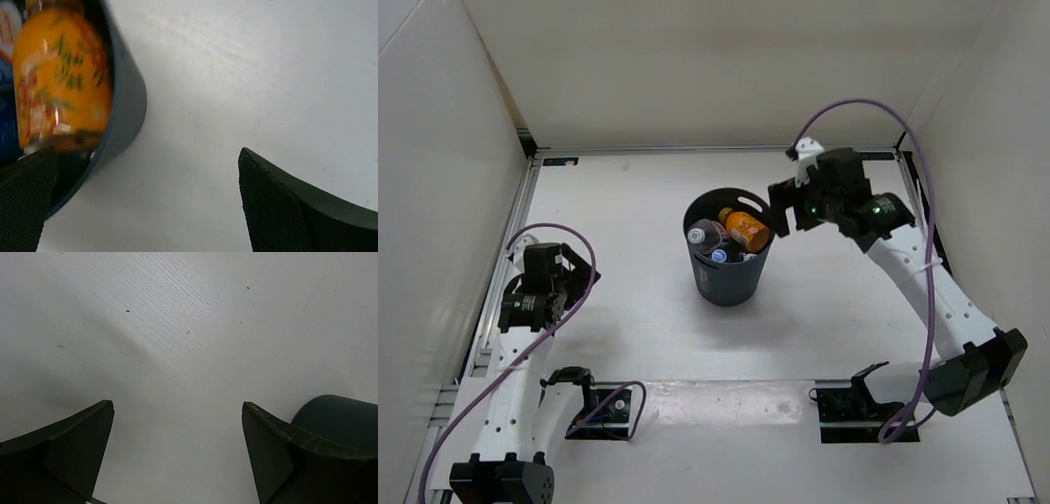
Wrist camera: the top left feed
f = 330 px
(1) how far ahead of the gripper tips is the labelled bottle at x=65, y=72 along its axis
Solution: 6.3cm.
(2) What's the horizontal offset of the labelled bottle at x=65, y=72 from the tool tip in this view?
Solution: Roughly 5.1cm left.
